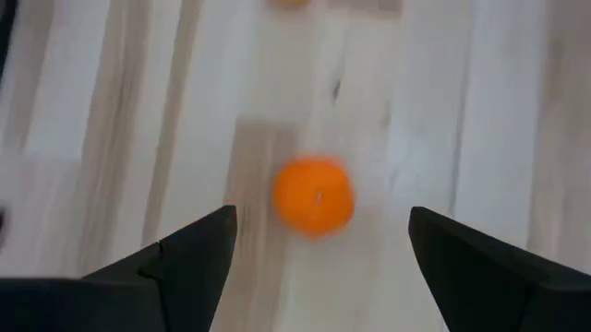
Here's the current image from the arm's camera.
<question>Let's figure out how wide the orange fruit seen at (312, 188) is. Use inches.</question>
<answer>1.6</answer>
